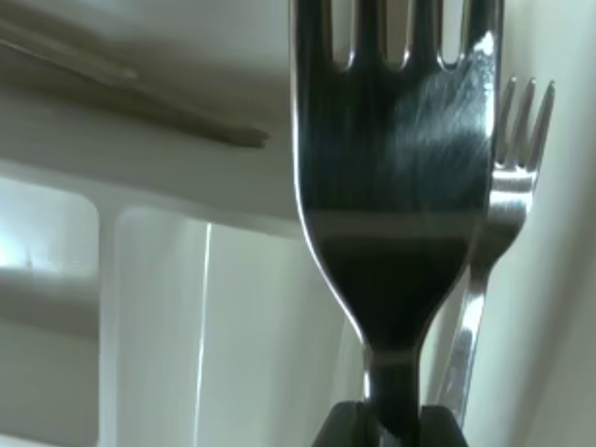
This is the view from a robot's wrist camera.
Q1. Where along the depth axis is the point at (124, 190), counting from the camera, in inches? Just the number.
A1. 7.2

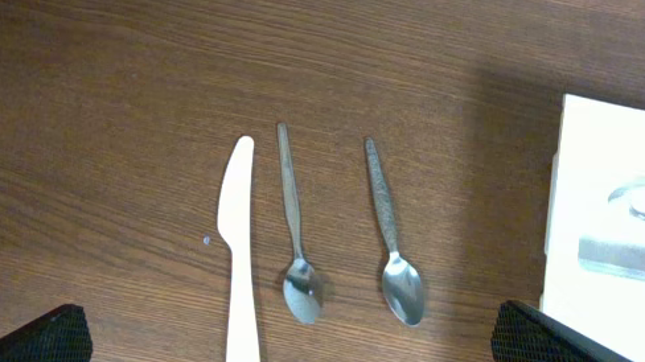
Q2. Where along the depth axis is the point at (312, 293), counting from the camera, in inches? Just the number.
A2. 11.7

